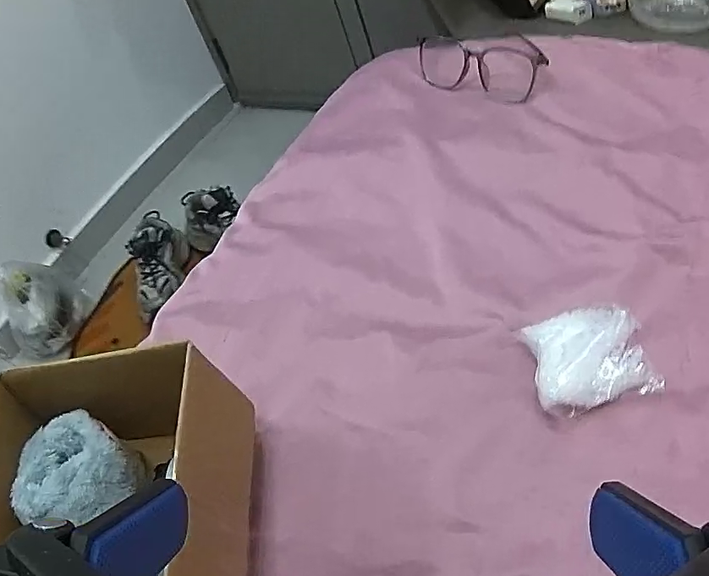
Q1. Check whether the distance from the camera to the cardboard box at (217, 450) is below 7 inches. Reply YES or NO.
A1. NO

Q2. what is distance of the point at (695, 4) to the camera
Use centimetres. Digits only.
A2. 60.7

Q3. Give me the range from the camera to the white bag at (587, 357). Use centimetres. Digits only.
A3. 32.9

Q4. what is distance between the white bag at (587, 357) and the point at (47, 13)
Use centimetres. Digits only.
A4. 137.9

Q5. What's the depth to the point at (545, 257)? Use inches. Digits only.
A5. 16.5

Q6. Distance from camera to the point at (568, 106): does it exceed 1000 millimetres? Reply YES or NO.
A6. NO

